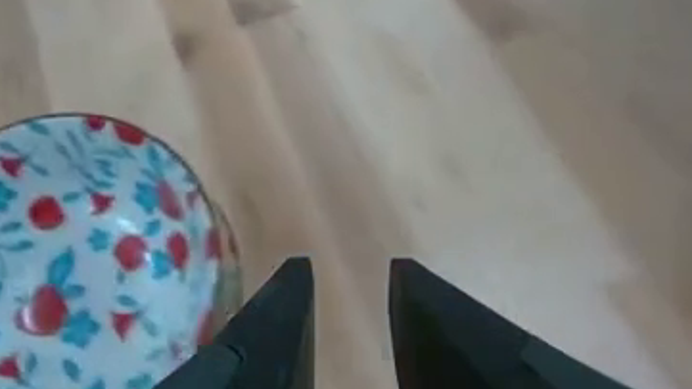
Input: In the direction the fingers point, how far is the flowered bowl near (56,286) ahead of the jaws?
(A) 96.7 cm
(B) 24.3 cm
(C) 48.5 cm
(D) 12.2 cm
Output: D
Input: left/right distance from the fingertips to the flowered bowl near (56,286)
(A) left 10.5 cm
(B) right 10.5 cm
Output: A
